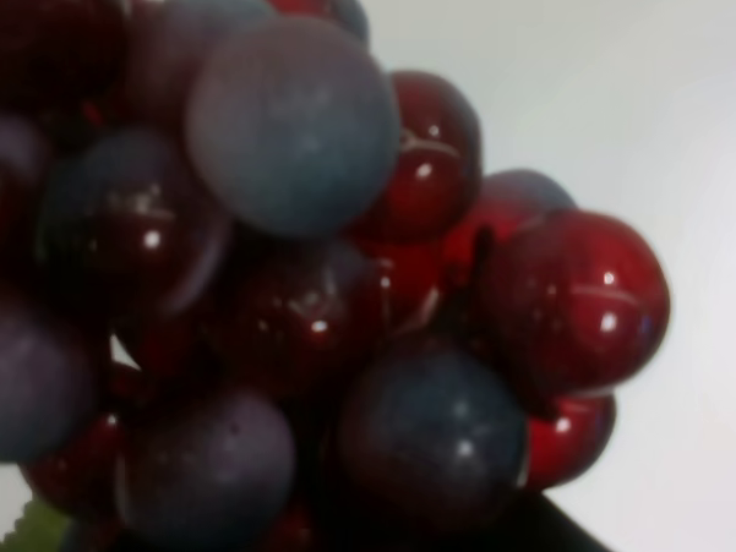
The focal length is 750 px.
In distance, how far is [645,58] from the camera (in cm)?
38.3

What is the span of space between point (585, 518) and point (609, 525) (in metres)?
0.012

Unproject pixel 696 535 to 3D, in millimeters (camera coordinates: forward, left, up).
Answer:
(354, -154, -122)

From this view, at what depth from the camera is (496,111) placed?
366 millimetres

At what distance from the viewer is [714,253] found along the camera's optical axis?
375mm

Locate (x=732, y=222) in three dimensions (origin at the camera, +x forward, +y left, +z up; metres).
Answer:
(0.379, -0.182, 0.027)

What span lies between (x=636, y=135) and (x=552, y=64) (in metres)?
0.054

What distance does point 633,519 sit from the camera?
0.350 m

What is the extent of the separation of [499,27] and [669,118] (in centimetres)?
9.7

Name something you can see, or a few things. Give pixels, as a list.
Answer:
- grapes (300, 287)

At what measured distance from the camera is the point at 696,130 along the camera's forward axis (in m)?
0.382

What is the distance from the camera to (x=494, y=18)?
0.372 meters

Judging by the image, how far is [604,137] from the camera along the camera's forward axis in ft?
1.226

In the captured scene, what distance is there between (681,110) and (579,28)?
0.216 feet

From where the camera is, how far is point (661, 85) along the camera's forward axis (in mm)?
383
